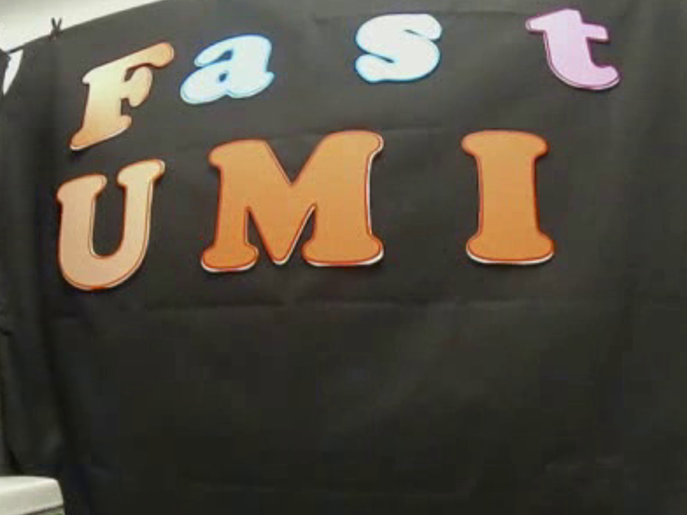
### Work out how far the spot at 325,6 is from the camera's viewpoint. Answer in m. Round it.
The depth at the spot at 325,6 is 1.6 m.

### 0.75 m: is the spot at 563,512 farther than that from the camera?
Yep.

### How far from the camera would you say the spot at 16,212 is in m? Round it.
The camera is separated from the spot at 16,212 by 1.7 m.

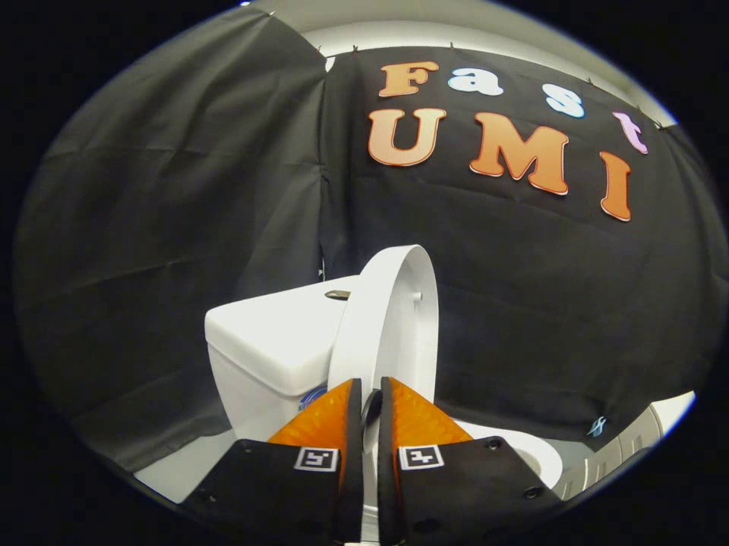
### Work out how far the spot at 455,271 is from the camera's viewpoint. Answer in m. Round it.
The depth at the spot at 455,271 is 1.1 m.

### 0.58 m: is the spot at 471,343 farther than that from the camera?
Yep.

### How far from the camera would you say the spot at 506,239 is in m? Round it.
The camera is separated from the spot at 506,239 by 0.9 m.

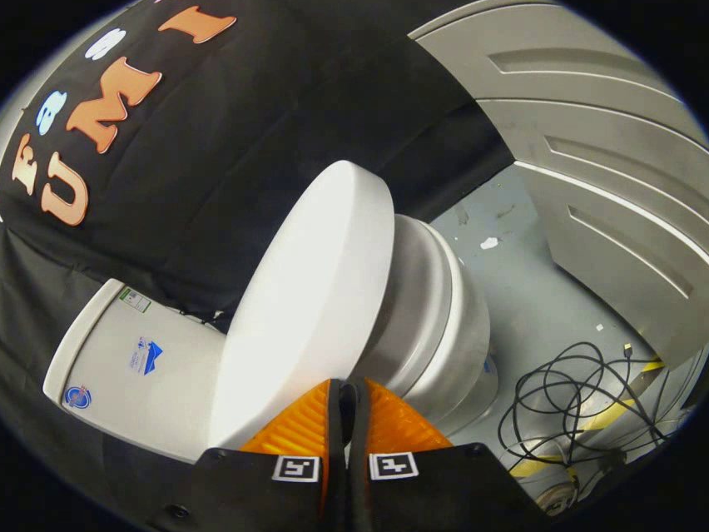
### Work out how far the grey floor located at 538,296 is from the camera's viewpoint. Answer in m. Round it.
The depth at the grey floor located at 538,296 is 0.7 m.

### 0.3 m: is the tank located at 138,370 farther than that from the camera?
Yep.

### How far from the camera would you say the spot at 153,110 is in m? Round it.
The camera is separated from the spot at 153,110 by 0.6 m.

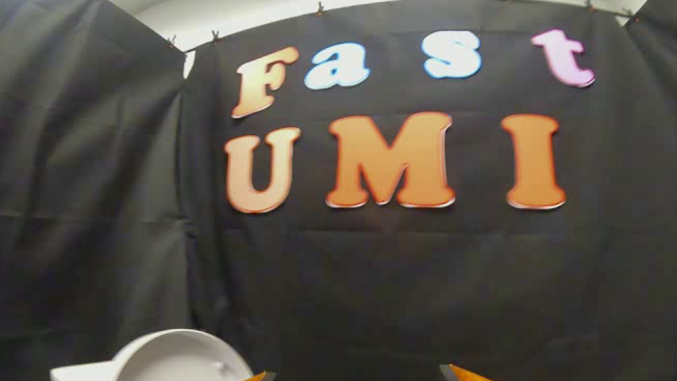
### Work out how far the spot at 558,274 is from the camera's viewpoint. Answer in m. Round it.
The depth at the spot at 558,274 is 0.9 m.

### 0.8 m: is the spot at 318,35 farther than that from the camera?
Yep.

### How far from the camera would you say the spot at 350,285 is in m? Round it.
The camera is separated from the spot at 350,285 by 1.2 m.

